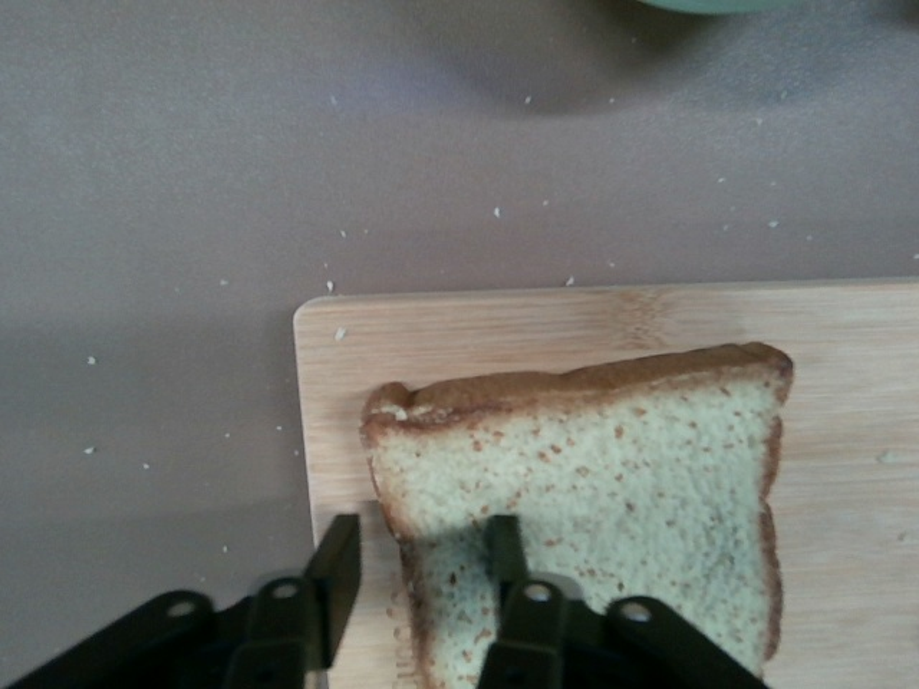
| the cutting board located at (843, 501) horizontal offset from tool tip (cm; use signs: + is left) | -13.4 |
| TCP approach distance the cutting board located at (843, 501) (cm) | 1.4 |
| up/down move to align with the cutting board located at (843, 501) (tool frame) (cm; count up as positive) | 0.8 |
